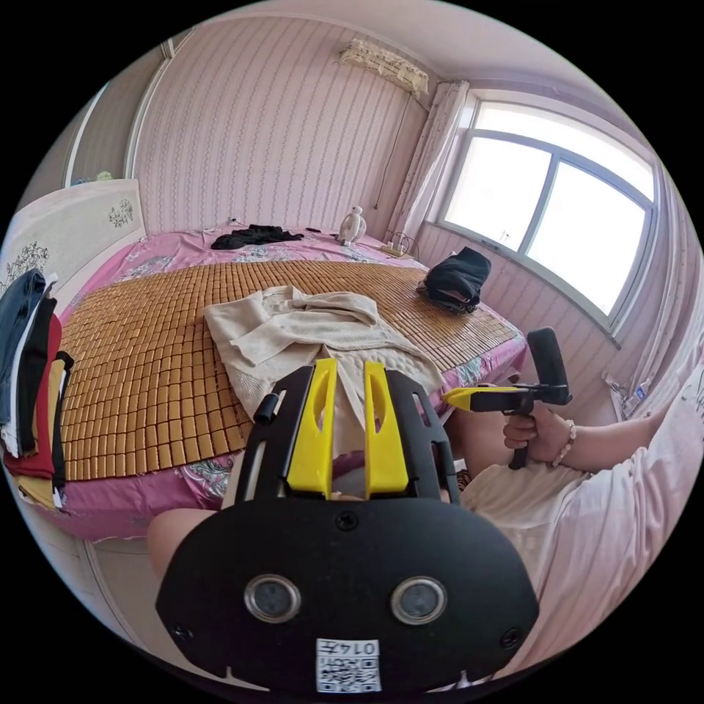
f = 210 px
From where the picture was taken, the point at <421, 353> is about 54.5 centimeters away.
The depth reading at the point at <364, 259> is 129.1 centimeters.
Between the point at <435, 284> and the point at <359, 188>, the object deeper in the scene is the point at <359, 188>.
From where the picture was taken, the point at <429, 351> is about 61.0 centimeters away.
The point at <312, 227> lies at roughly 193.8 centimeters from the camera.
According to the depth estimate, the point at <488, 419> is 37.5 centimeters from the camera.
